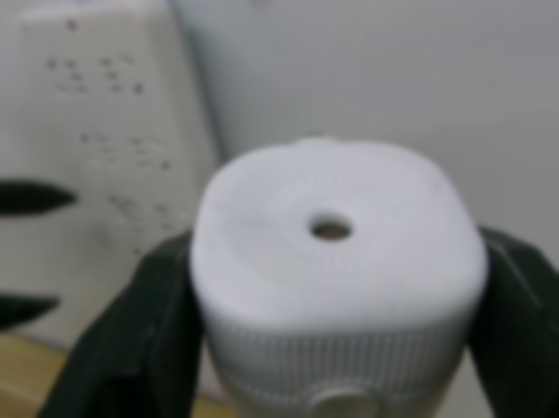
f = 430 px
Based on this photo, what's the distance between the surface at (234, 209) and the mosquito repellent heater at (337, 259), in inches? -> ~0.9 inches.
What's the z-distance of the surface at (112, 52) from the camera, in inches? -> ~8.1 inches.
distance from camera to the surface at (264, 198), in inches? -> ~3.5 inches.
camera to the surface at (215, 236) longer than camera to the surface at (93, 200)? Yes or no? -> No.
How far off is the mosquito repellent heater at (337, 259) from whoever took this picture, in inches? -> ~3.0 inches.
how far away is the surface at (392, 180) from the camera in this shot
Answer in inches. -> ~3.7 inches.
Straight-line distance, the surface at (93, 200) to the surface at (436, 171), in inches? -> ~9.1 inches.
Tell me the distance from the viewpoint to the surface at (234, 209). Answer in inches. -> ~3.4 inches.
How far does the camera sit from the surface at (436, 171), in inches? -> ~3.8 inches.
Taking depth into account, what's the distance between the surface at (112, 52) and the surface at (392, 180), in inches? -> ~6.6 inches.
